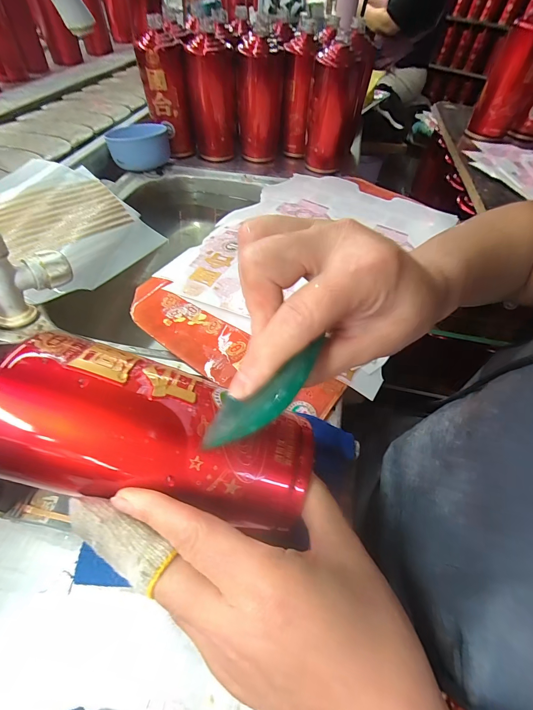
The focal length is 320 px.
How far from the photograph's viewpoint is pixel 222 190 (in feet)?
2.008

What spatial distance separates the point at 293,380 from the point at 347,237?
0.222 feet

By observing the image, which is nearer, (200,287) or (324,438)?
(324,438)

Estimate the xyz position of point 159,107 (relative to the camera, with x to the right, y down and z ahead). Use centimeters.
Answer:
(-18.4, -42.5, 55.2)

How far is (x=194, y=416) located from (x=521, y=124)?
872 millimetres

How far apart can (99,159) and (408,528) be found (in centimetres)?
66.4

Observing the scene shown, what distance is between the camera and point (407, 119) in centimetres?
178.9

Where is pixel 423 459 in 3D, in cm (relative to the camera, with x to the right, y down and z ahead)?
(11.3, 7.6, 23.2)

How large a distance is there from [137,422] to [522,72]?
0.809 meters

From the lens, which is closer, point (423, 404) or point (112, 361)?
point (112, 361)

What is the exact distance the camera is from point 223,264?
41.4 cm

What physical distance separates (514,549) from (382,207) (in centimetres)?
52.3

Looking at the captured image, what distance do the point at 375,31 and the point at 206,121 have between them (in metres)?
1.539

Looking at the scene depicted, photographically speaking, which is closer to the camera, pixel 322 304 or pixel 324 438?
pixel 322 304

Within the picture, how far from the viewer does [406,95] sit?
187.7 cm

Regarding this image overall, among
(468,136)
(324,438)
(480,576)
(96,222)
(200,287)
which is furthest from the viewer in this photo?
(468,136)

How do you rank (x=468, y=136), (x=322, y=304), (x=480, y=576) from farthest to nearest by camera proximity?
(x=468, y=136) > (x=480, y=576) > (x=322, y=304)

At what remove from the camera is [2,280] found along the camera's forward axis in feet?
1.024

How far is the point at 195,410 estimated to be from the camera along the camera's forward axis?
0.559ft

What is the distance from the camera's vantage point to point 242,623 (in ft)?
0.399

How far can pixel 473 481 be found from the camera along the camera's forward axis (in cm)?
18.3

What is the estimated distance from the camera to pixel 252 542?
136 millimetres

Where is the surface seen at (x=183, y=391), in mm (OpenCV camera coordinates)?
(-45, 20, 175)
